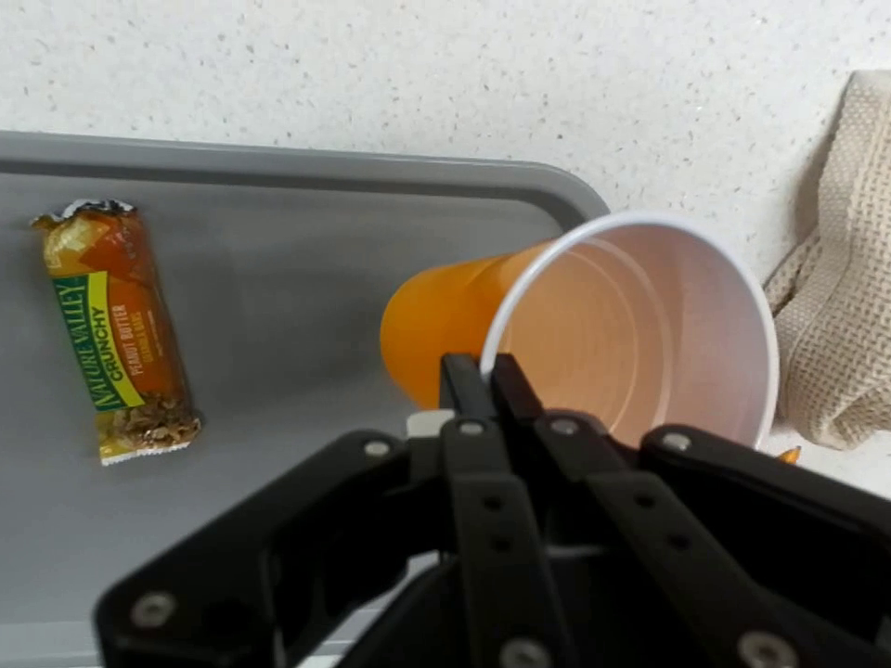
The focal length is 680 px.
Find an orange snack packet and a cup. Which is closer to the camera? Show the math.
Orange snack packet: pixel (96, 253), depth ≈ 28.8 cm
Cup: pixel (625, 312), depth ≈ 21.1 cm
Compare the depths: 21.1 < 28.8
Closer: cup
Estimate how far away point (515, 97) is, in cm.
30.5
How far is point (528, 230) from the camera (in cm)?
32.9
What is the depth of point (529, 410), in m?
0.138
